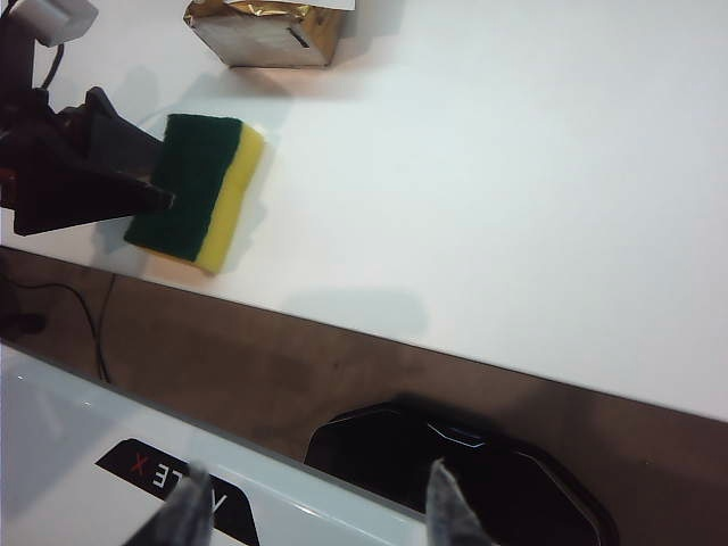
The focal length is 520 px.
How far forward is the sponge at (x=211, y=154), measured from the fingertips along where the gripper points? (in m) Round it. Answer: 0.28 m
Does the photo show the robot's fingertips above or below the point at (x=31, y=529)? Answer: above
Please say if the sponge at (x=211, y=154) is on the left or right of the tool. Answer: left
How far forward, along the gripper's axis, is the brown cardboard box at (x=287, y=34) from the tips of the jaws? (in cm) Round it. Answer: 31 cm
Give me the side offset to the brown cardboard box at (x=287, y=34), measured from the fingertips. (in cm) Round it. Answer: 5 cm left
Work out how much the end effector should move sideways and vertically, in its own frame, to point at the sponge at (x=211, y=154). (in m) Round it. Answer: 0.11 m left, 0.04 m down
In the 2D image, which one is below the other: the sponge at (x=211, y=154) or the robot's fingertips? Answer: the robot's fingertips
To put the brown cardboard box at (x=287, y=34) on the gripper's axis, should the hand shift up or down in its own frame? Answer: up
